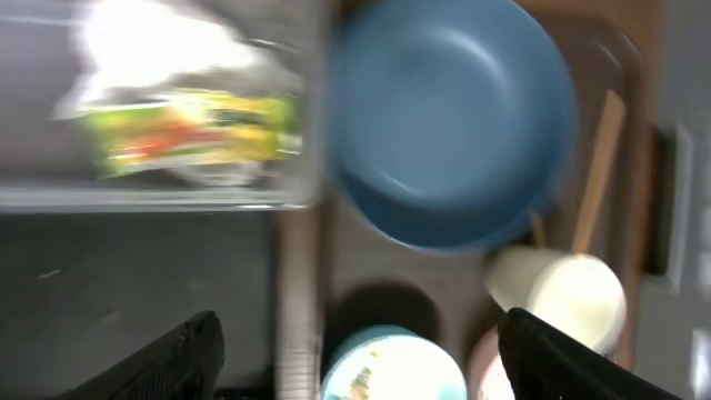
Quick one: is the gripper right or left of the light-blue bowl located at (456, 112) in the frame?
Left

The gripper should line up with the brown tray located at (389, 283); which way should it move sideways?
Right

Assuming the brown tray located at (389, 283) stays put, should the light-blue bowl located at (456, 112) be carried down or up in the picture to reach it?
Down

